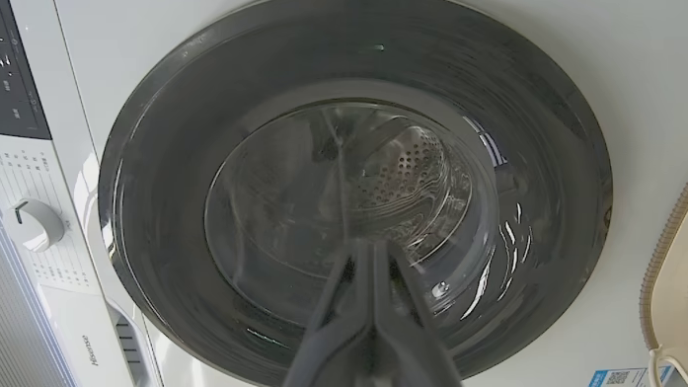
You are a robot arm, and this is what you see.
Query: What's the camera's distance to the door at (x=358, y=183) in centimeters?
Result: around 51.0cm
Query: How far off is the spot at (x=162, y=158) from whoever took this picture in centimeters?
Result: around 41.2cm
Query: what is distance of the round knob at (x=37, y=223) to the camera
Report lengths in centimeters.
Result: around 47.1cm
Query: The spot at (x=200, y=340) and the spot at (x=343, y=38): which one is nearer to the camera?
Result: the spot at (x=343, y=38)
Query: Is the spot at (x=52, y=213) more in the foreground than the spot at (x=155, y=100)? (yes/no)
Result: no
